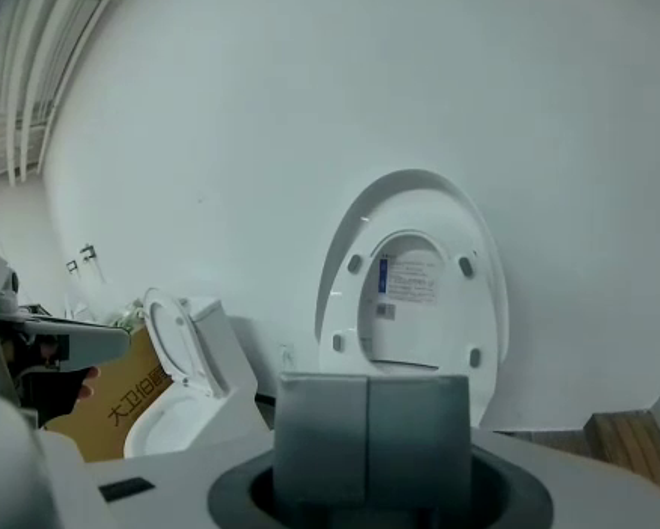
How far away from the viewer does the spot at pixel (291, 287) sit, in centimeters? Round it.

76 cm.

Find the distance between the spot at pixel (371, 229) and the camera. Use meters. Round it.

0.49 m.

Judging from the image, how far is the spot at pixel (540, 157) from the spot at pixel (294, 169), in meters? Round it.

0.60 m.

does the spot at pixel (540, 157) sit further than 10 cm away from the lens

Yes.

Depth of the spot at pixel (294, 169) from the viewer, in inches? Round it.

25 in.

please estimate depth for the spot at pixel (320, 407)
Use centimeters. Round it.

6 cm.

